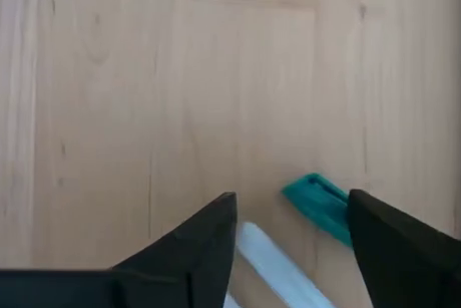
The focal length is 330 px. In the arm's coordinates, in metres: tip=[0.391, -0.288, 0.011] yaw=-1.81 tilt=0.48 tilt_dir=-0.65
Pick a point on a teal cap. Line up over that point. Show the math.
Teal cap: at (319, 204)
Spot straight below the gripper: (288, 203)
Offset right in the picture ≈ 0.009 m
Offset up in the picture ≈ 0.000 m
Picture right, in the arm's axes = (cos(yaw), sin(yaw)) = (cos(-1.81), sin(-1.81)) = (-0.237, -0.972)
Picture up, in the arm's axes = (-sin(yaw), cos(yaw)) = (0.972, -0.237)
Move = offset right · picture right + offset up · picture up = 0.009 · (-0.237, -0.972) + 0.000 · (0.972, -0.237) = (-0.002, -0.009) m
Goal = tip + move = (0.391, -0.288) + (-0.002, -0.009) = (0.389, -0.297) m
Length of the move = √((-0.002)² + (-0.009)²) = 0.009 m
Lined up before the move (within 0.02 m)? 0.009 < 0.02, so yes
